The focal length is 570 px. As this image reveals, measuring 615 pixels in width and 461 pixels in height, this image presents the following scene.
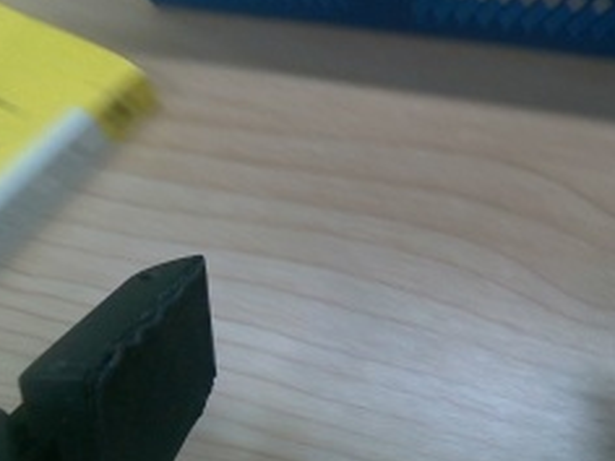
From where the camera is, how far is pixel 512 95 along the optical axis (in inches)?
6.05

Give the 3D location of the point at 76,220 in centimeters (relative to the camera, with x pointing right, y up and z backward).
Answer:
(-6.0, 0.3, -15.9)

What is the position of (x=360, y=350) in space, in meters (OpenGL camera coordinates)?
(0.012, -0.026, -0.121)

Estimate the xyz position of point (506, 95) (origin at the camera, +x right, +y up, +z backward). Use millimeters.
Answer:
(56, 38, -154)

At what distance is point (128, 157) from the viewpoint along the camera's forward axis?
169 millimetres

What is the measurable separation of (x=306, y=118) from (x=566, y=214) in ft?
0.250

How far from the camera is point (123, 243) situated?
0.498ft

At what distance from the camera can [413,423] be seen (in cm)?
11.0

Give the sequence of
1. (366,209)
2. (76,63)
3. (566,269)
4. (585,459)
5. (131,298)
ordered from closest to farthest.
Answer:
(131,298)
(585,459)
(566,269)
(366,209)
(76,63)

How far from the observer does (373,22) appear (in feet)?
0.579

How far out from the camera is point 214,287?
0.138 metres

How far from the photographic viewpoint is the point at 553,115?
0.480ft

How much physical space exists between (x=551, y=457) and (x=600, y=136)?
3.30 inches

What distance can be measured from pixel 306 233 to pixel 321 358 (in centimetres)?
3.3

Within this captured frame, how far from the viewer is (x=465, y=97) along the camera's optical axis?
156mm

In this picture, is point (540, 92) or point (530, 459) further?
point (540, 92)

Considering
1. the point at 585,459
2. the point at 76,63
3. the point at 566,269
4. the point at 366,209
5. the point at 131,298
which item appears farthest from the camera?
the point at 76,63

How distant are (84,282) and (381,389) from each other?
3.11 inches

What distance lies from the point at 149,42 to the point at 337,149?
0.272 ft

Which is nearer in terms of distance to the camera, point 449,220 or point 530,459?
point 530,459

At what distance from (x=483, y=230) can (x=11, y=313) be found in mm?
115

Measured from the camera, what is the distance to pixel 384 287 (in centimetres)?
12.9

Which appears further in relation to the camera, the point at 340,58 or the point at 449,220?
the point at 340,58
